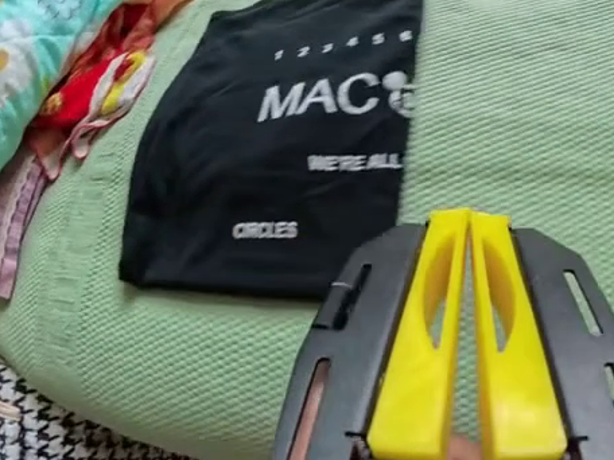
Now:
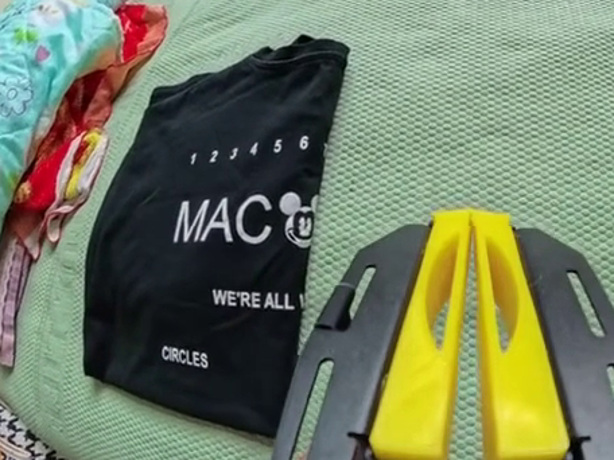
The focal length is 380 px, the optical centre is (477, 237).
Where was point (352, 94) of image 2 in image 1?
[431, 15]
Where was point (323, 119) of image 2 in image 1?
[418, 23]
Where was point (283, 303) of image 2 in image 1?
[390, 162]
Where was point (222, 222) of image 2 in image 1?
[323, 97]
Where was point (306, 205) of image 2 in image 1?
[410, 83]
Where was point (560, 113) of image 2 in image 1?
[602, 39]
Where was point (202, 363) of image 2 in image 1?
[289, 233]
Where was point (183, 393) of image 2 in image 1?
[259, 271]
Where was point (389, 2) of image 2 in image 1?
out of view
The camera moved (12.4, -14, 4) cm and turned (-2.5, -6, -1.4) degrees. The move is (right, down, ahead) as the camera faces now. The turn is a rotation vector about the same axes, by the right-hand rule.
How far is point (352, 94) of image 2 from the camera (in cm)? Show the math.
Same point in image 1: (431, 15)
Lens distortion: too large to triangulate
Depth by eye ≈ 37.1 cm
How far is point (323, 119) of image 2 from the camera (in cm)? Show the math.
Same point in image 1: (418, 23)
Lens distortion: too large to triangulate
Depth by eye ≈ 33.7 cm
